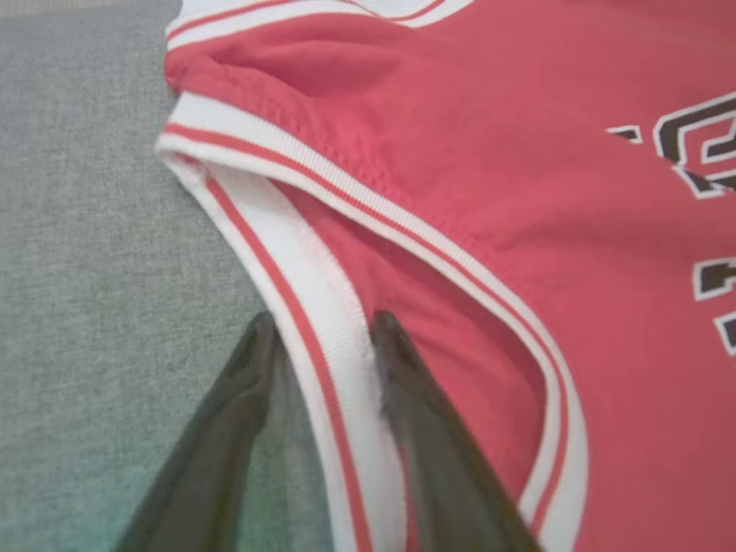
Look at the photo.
Question: Is the point at (121, 492) nearer the camera than the point at (541, 69), or is it the reverse?
Answer: the point at (121, 492)

Question: Is the point at (658, 127) nearer the camera than the point at (159, 19), or is it the reverse?
Answer: the point at (159, 19)

Question: Quick one: depth of the point at (713, 122)?
Answer: ~16.0 cm

Question: Where along the depth axis is the point at (593, 108), counting from the camera?
Answer: ~16.1 cm

Question: Estimate depth: the point at (606, 90).
Answer: ~16.4 cm

Question: How far is the point at (541, 69) to the point at (606, 90)?
Answer: ~2.8 cm

